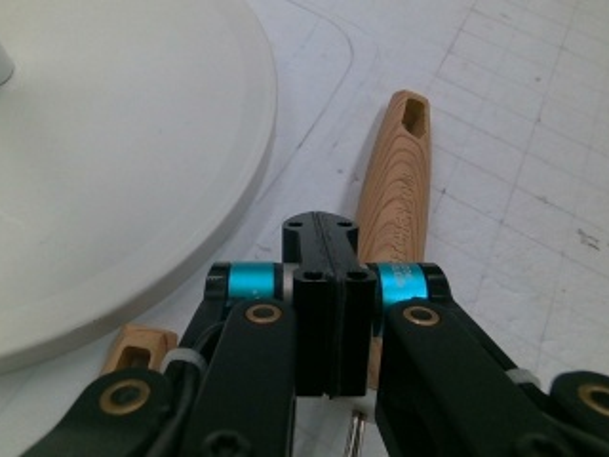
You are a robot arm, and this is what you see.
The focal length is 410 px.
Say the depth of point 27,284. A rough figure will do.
Approx. 11 centimetres
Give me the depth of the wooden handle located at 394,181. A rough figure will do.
Approx. 14 centimetres
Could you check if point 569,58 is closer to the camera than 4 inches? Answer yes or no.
No
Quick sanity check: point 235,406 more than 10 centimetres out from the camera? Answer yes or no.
No
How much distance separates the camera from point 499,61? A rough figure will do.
Approx. 20 centimetres
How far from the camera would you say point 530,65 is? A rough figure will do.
Approx. 20 centimetres
